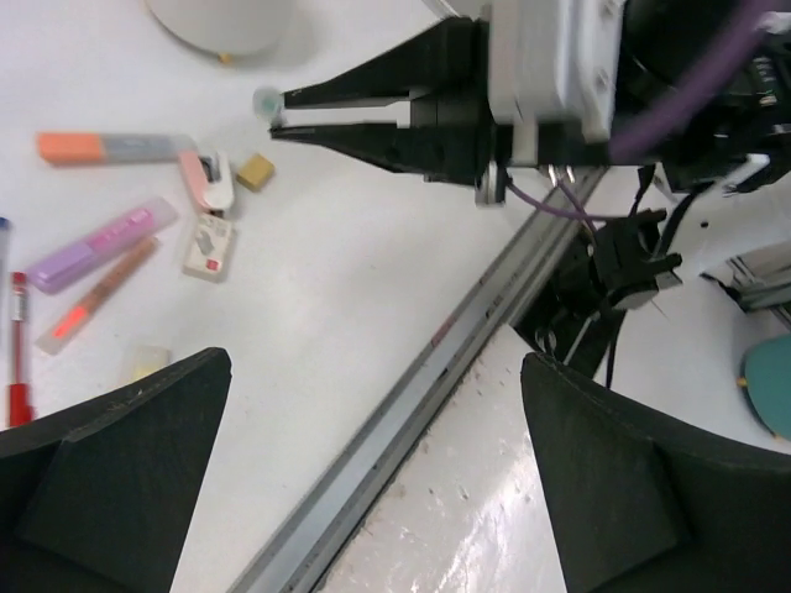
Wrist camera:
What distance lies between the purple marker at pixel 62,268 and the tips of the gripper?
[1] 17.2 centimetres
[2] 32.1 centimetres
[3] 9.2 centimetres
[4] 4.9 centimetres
2
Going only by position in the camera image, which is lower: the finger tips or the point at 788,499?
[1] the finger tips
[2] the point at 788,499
2
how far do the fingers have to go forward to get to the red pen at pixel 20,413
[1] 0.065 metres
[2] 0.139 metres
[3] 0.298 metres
1
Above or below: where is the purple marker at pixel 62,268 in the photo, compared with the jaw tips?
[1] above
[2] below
1
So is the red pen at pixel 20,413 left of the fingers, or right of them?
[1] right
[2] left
2
